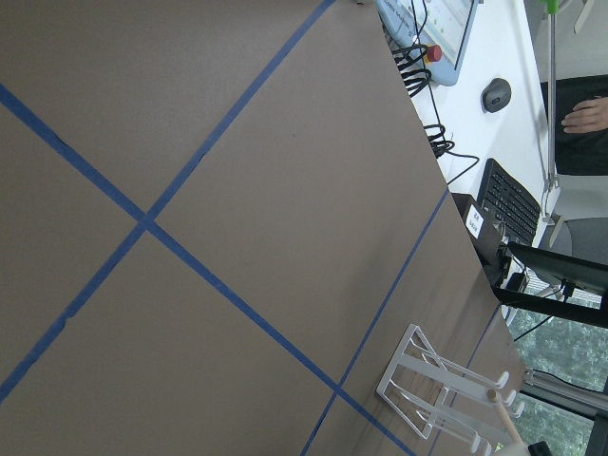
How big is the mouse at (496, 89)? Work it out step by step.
Physical size ≈ 8.0 cm
Edge pixels: (496, 78), (496, 111)
Size in pixels = 111 - 78 = 33 px
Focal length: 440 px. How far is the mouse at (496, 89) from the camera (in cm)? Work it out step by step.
Depth = focal length * physical size / size in pixels = 440 * 8.0 / 33 = 106.7 cm
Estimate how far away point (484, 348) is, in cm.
102.3
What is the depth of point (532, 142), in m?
1.334
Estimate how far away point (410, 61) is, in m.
0.736
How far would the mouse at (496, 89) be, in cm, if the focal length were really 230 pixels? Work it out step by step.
Depth = focal length * physical size / size in pixels = 230 * 8.0 / 33 = 55.8 cm
